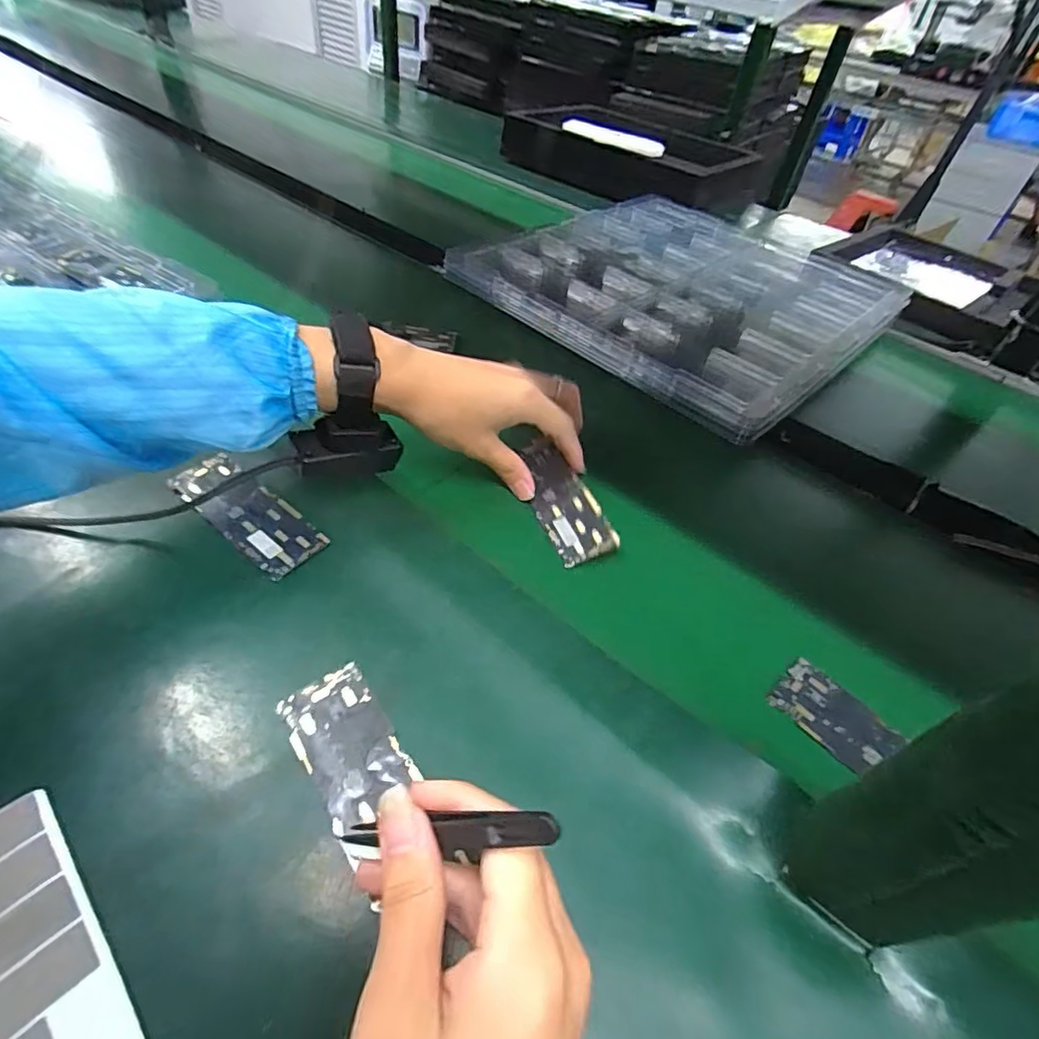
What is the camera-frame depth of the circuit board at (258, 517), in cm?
37.9
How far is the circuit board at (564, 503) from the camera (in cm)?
42.2
